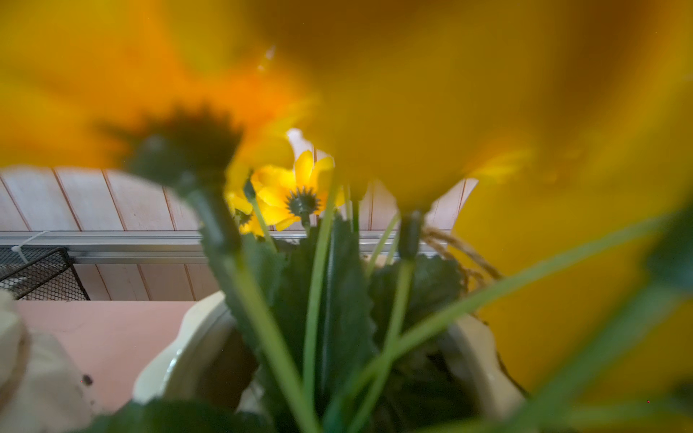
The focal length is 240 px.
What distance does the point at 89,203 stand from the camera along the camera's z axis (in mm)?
353

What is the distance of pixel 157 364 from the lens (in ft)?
0.236

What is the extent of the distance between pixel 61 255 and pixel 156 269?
0.111 meters

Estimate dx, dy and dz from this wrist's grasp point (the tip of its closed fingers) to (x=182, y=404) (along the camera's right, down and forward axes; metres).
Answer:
(-0.033, -0.012, -0.043)

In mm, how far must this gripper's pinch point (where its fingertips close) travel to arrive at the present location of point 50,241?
464

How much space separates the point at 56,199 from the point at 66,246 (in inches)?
2.84

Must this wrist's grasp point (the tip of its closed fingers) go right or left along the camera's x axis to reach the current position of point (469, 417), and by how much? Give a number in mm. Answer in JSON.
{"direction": "right", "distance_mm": 38}

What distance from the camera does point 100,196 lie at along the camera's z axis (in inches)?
13.81

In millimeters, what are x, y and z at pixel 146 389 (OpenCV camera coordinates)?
(-51, 45, 66)

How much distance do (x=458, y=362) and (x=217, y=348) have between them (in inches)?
2.91

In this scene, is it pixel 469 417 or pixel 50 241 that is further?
pixel 50 241

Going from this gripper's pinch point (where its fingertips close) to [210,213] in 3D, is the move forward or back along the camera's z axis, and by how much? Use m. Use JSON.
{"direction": "back", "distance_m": 0.042}

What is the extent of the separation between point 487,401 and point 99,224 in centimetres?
48.7

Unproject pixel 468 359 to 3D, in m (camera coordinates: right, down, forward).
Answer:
(0.041, 0.041, 0.072)

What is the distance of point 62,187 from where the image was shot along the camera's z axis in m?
0.346

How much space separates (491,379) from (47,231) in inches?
22.18

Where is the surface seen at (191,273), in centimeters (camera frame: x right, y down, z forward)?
(-23.4, 9.2, 40.1)

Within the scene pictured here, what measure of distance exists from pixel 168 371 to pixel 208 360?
0.011 meters

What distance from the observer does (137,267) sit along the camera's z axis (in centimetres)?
40.2

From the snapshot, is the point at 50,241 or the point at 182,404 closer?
the point at 182,404

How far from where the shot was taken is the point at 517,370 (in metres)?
0.113

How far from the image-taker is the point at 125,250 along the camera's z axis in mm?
374

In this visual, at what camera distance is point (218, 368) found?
0.074 m

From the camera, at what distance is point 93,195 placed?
350mm
